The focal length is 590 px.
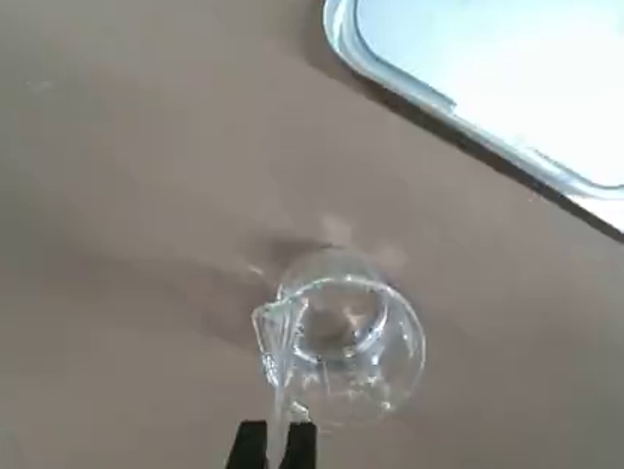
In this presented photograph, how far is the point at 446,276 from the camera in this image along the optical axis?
0.282m

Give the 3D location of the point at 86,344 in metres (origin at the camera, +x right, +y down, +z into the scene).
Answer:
(-0.110, 0.054, 0.283)

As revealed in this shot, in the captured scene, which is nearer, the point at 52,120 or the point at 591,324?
the point at 52,120

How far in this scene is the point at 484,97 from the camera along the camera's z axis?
235 millimetres

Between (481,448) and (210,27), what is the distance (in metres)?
0.243

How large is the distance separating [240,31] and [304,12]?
0.095ft

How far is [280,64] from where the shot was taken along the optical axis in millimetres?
265

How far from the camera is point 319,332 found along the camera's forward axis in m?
0.267

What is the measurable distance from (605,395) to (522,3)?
195 millimetres

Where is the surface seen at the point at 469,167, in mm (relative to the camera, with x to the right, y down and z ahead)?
(73, -31, 274)

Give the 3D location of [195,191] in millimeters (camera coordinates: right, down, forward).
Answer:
(-54, -20, 273)

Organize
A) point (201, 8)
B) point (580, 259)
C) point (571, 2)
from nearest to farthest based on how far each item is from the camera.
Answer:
point (571, 2)
point (201, 8)
point (580, 259)

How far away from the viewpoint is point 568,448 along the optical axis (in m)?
0.298

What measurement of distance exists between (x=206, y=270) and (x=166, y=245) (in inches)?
0.85

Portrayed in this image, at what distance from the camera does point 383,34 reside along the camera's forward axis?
0.754 feet

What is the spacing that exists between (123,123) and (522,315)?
210 millimetres

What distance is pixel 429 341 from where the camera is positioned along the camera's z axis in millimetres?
287

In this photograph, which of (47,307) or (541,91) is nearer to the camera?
(541,91)

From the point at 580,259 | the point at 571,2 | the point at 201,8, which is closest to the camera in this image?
the point at 571,2

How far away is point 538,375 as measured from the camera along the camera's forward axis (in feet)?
0.955

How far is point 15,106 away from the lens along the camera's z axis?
0.265 metres

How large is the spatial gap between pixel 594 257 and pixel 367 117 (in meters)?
0.129

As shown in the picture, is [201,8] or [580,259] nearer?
[201,8]
